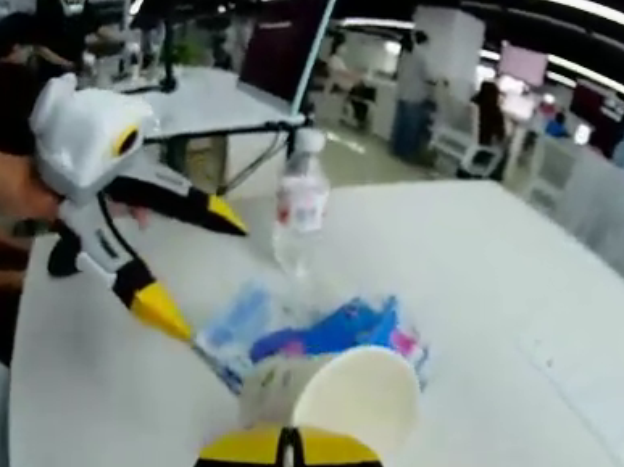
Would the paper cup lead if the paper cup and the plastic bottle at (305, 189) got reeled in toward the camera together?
yes
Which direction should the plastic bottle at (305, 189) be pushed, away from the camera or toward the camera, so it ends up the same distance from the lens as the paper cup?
toward the camera
